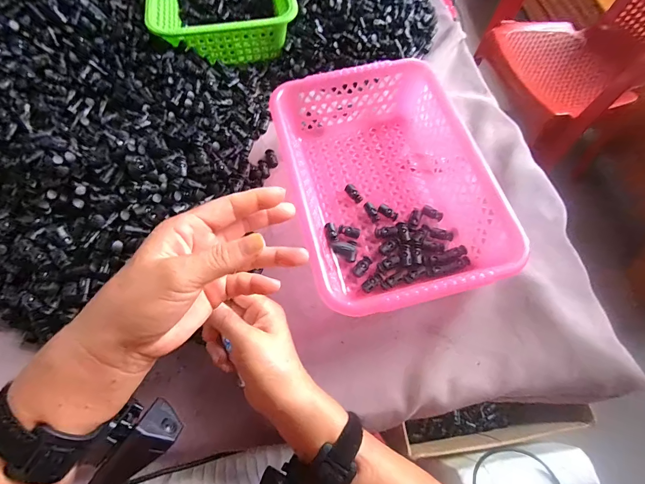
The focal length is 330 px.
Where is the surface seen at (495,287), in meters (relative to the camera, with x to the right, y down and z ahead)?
(0.194, 0.051, 0.365)

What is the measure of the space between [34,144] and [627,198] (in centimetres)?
148.2

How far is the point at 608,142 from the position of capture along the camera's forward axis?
1116mm

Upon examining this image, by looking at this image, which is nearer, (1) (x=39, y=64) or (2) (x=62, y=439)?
(2) (x=62, y=439)

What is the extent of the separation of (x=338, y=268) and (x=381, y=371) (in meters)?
0.122

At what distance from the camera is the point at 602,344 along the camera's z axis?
0.346 meters

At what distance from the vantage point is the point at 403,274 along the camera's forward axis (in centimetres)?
38.7

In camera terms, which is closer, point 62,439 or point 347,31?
point 62,439

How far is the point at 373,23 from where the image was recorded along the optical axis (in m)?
0.546

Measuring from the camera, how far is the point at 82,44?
19.02 inches

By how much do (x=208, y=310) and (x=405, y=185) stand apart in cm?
31.0

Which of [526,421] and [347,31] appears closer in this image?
[347,31]

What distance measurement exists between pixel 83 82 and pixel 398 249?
0.501m

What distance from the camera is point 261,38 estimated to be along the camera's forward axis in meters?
0.520

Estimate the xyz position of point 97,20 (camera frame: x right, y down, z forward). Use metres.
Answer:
(-0.331, -0.325, 0.491)

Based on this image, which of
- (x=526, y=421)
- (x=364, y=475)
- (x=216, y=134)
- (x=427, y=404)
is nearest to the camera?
(x=364, y=475)

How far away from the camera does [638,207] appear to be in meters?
1.013

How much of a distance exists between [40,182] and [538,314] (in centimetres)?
59.6

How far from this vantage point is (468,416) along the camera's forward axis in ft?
2.252

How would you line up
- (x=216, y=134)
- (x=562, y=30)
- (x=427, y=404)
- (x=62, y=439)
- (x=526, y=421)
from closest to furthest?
(x=62, y=439), (x=427, y=404), (x=216, y=134), (x=526, y=421), (x=562, y=30)

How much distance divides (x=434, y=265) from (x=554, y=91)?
2.712 ft

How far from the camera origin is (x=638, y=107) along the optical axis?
1002 mm

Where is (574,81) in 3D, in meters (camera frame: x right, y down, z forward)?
(0.702, -0.444, 0.915)
